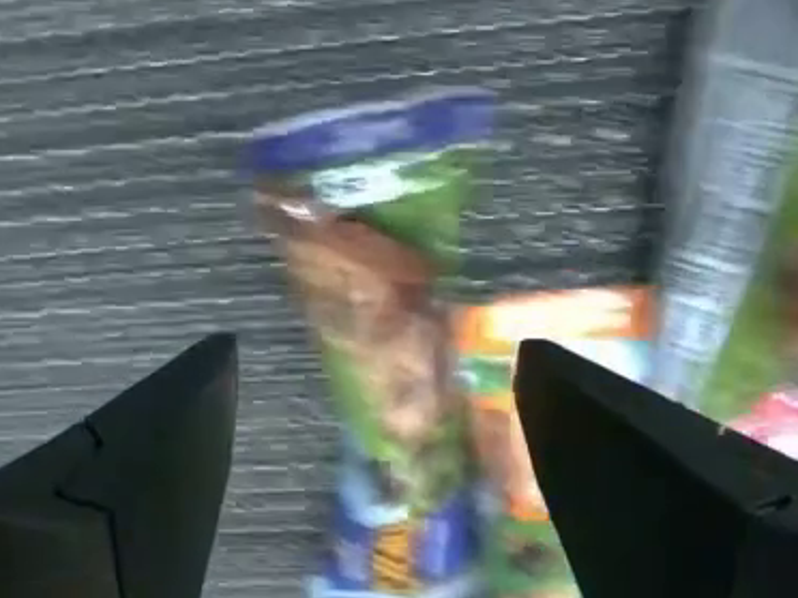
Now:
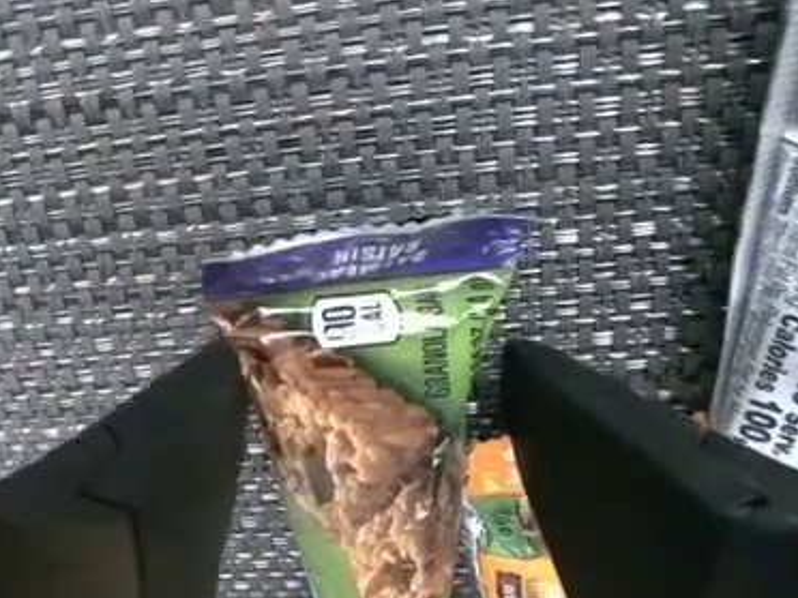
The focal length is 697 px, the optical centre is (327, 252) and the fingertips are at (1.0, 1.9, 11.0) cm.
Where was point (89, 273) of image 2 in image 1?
[158, 167]
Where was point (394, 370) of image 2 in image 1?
[396, 224]
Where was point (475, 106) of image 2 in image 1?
[458, 0]
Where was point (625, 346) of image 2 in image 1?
[577, 205]
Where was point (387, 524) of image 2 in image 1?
[397, 348]
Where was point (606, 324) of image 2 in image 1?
[562, 189]
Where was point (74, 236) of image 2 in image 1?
[140, 135]
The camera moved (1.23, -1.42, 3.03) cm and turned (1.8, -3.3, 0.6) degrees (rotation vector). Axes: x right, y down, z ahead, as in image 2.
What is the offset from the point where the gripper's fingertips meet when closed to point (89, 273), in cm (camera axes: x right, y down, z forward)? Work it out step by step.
Same point in image 1: (158, 167)
Lens distortion: small
Without the rotation = (158, 167) rotated by (-1.8, 3.3, -0.6) degrees = (200, 192)
Parallax in x = 200 - 89 = 111 px
Pixels from centre = 200 - 327 = -127 px
Depth = (focal length * move right - pixels from centre * move ahead) / parallax = (697 * 1.23 - (-127) * 3.03) / 111 = (857.31 - (-384.81)) / 111 = 1242.12 / 111 = 11.2 cm
Right of the camera = (x - centre x) * depth / focal length = (89 - 327) * 11.2 / 697 = -3.8 cm
Down from the camera = (y - centre y) * depth / focal length = (273 - 252) * 11.2 / 697 = 0.3 cm
From the fingertips = (right, down, depth) - fingertips = (-3.8, 0.3, 11.2) - (1.0, 1.9, 11.0) = (-4.8, -1.6, 0.2) cm
If I closed now, would that point be between the fingertips? maybe
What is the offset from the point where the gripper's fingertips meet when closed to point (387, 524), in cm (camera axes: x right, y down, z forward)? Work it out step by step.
Same point in image 1: (397, 348)
Lens distortion: small
Without the rotation = (397, 348) rotated by (-1.8, 3.3, -0.6) degrees = (439, 370)
Parallax in y = 370 - 524 = -154 px
Pixels from centre = 370 - 252 = 118 px
Depth = (focal length * move down - pixels from centre * move ahead) / parallax = (697 * (-1.42) - 118 * 3.03) / (-154) = (-989.74 - 357.54) / (-154) = -1347.28 / (-154) = 8.7 cm
Right of the camera = (x - centre x) * depth / focal length = (387 - 327) * 8.7 / 697 = 0.7 cm
Down from the camera = (y - centre y) * depth / focal length = (524 - 252) * 8.7 / 697 = 3.4 cm
From the fingertips = (right, down, depth) - fingertips = (0.7, 3.4, 8.7) - (1.0, 1.9, 11.0) = (-0.3, 1.5, -2.3) cm
If I closed now, would that point be between the fingertips? maybe
